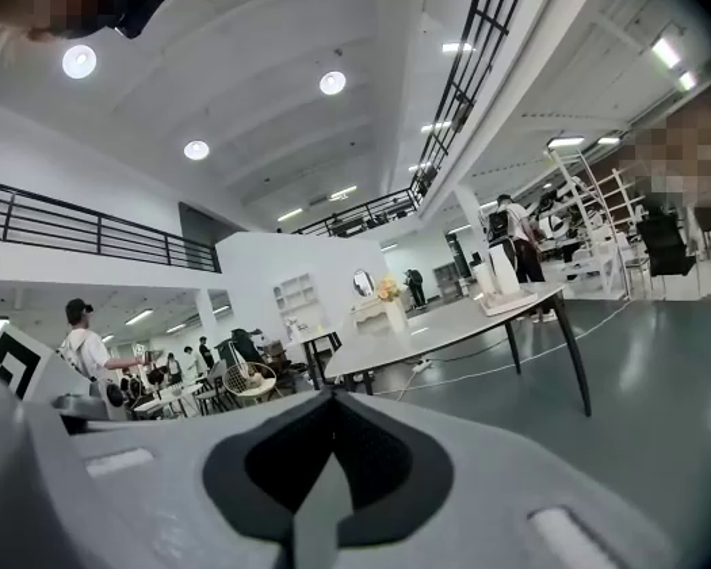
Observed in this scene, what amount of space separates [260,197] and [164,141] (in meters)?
4.320

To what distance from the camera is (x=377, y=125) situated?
6007 millimetres

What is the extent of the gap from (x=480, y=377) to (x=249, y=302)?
4872mm

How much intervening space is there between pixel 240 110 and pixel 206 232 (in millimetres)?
3967

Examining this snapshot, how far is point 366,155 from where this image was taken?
7.556m

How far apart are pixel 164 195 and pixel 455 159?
666.7cm

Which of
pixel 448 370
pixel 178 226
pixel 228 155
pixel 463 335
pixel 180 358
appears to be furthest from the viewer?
pixel 180 358

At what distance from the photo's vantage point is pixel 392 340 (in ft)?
3.454

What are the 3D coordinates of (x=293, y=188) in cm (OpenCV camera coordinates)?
(-251.6, -400.5, 784.7)

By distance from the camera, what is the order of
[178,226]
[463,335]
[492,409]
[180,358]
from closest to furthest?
[463,335], [492,409], [178,226], [180,358]

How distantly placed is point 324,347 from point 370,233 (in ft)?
12.127

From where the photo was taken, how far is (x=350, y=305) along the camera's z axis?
4595 millimetres

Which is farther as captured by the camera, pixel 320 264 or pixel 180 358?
pixel 180 358

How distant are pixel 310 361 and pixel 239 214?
23.486 ft

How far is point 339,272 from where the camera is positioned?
4681mm

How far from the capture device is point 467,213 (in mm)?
3795

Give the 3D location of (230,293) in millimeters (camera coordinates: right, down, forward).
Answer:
(-3255, 215, 4777)

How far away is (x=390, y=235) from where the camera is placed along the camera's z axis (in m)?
6.340

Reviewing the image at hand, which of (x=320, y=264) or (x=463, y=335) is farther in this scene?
(x=320, y=264)

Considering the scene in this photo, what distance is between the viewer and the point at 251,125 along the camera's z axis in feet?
14.901

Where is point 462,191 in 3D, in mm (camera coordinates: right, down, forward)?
(2195, -1876, 3809)

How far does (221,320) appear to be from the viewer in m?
6.163

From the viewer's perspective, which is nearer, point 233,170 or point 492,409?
point 492,409
